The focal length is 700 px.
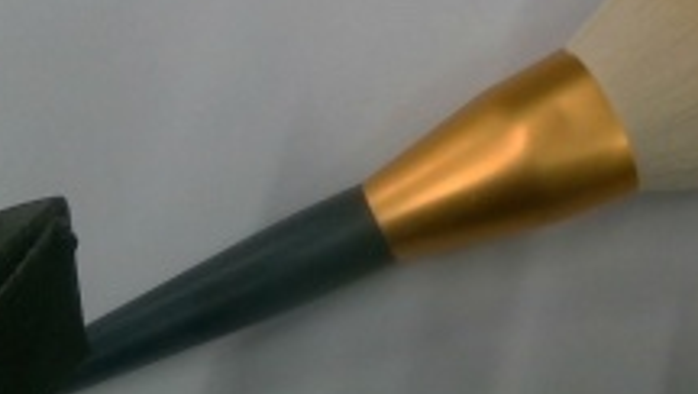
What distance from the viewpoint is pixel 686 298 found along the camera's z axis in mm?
139

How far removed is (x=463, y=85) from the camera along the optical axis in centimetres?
14.8

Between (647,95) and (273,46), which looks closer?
(647,95)

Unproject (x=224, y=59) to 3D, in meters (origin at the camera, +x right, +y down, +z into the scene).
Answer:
(-0.028, -0.031, 0.154)

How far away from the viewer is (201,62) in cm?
15.5

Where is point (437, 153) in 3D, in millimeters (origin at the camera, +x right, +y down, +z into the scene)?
(16, -8, 129)

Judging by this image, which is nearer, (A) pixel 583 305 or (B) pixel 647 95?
(B) pixel 647 95

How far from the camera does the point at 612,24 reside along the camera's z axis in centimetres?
12.4

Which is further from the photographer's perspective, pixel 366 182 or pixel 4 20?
pixel 4 20

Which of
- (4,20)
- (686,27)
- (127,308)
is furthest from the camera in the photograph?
(4,20)

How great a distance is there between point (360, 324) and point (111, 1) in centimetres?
9.2

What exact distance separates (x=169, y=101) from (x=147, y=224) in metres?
0.028

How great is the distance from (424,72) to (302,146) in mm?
31

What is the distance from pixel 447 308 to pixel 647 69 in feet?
0.195

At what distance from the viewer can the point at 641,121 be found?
118 mm

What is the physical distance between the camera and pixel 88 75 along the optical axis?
0.157 m

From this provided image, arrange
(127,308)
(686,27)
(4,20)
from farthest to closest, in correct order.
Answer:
1. (4,20)
2. (127,308)
3. (686,27)

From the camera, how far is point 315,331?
0.480ft

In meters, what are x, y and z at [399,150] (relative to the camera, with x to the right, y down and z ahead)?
(0.010, -0.010, 0.148)

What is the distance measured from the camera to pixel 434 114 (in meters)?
0.148

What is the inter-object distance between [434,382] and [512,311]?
0.069ft

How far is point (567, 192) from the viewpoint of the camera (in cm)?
12.4
